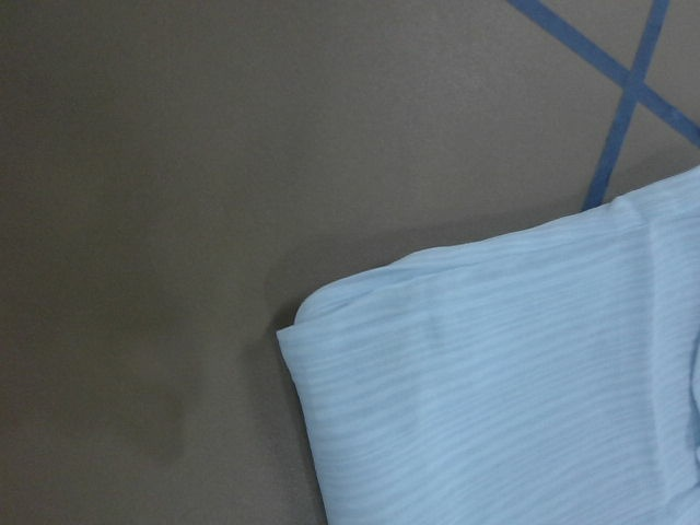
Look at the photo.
Q: Does pixel (505, 26) fall at a range of less than 30 centimetres from the camera? Answer yes or no.
A: yes
Q: Does pixel (224, 304) fall at a range of less than 9.9 centimetres from the camera? Answer yes or no.
A: no
Q: Does pixel (88, 388) fall at a range of less than 30 centimetres from the camera? Answer yes or no.
A: yes
Q: Does pixel (244, 359) fall at a range of less than 10 centimetres from the camera? Answer yes or no.
A: no
Q: Does pixel (510, 51) fall at a range of less than 40 centimetres from the camera? Answer yes or no.
A: yes
Q: Does pixel (479, 499) fall at a range of less than 11 centimetres from the camera? Answer yes or no.
A: no
Q: Estimate the distance from the camera to pixel (211, 380).
A: Roughly 17.4 centimetres.
